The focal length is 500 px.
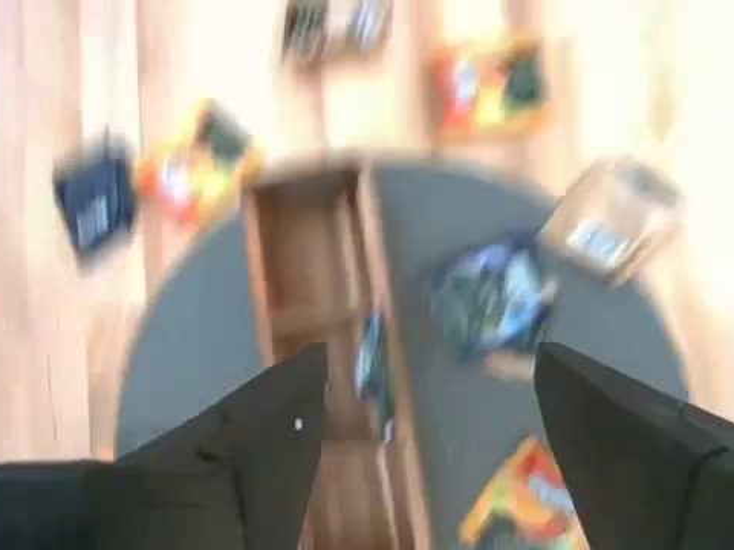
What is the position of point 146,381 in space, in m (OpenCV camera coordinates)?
(-0.151, 0.073, 0.346)

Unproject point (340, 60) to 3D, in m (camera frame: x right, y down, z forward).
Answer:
(-0.019, -0.153, 0.355)

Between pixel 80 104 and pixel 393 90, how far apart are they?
23.8 cm

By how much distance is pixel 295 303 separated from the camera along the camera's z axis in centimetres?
32.5

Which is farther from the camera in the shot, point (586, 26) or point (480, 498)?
point (586, 26)

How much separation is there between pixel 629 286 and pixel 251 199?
0.239 m

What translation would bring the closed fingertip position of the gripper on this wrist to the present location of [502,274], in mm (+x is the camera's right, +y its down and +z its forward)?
(69, -20, 196)

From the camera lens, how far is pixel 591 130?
322 millimetres

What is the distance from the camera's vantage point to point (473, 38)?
34.2cm

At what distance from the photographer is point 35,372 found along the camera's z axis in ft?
1.182

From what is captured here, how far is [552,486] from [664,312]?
0.128m

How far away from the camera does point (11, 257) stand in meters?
0.375

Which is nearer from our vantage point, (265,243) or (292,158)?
(265,243)

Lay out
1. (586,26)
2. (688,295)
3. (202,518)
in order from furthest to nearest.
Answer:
(586,26) → (688,295) → (202,518)

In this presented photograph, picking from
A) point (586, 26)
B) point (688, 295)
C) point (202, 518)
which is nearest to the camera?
point (202, 518)

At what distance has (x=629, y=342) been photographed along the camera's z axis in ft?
0.984

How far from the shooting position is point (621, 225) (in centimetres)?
30.2

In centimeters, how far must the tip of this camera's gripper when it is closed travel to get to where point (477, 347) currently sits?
19.9

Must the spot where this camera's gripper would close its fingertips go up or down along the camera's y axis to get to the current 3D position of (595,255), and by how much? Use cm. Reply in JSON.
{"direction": "up", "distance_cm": 3.1}

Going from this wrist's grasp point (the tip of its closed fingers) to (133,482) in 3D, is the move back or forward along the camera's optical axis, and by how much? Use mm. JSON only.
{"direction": "back", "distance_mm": 71}

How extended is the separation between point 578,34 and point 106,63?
0.346 meters

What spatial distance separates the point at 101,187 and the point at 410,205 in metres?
0.218

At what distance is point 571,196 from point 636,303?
0.260ft

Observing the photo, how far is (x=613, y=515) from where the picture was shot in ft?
0.247

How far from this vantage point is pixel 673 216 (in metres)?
0.303

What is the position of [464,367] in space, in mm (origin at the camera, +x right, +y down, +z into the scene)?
(62, 59, 313)

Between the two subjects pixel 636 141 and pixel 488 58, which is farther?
pixel 488 58
